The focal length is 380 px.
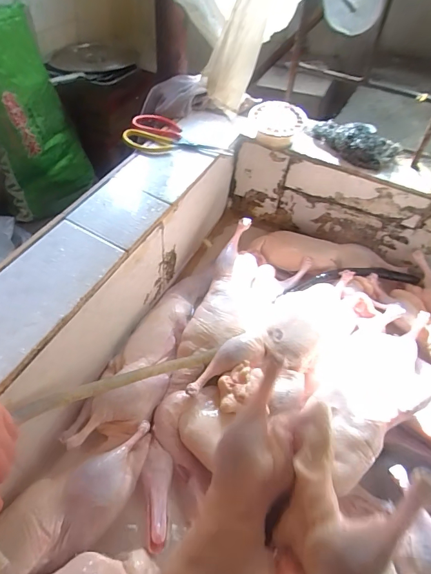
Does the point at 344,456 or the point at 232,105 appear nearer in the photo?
the point at 344,456

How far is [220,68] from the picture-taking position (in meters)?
0.518

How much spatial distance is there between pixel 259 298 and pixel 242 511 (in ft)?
1.206

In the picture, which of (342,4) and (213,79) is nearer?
(342,4)

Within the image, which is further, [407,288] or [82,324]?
[407,288]

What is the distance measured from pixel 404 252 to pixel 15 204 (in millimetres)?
1207

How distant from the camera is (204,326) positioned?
594 mm

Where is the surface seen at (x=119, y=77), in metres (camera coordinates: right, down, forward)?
(-0.310, -0.681, 1.236)

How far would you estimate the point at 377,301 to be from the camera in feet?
2.171

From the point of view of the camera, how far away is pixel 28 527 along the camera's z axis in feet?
1.327

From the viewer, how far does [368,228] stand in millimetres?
723

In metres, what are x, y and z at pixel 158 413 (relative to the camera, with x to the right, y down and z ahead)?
(-0.077, 0.171, 0.513)

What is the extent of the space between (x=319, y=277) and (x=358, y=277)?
72mm

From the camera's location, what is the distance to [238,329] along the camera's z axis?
23.46 inches

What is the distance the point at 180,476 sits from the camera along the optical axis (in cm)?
49.8

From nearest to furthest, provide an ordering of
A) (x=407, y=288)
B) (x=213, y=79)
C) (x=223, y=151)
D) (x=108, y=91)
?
(x=213, y=79) → (x=223, y=151) → (x=407, y=288) → (x=108, y=91)

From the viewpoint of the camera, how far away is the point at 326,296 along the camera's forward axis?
2.114 ft

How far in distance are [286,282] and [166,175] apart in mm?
277

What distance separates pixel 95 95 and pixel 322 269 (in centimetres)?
103.3

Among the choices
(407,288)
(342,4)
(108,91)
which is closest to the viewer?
(342,4)

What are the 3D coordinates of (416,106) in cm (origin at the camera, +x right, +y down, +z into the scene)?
(50.8, -45.6, 96.4)

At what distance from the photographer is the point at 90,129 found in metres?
1.353

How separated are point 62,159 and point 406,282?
3.565 feet
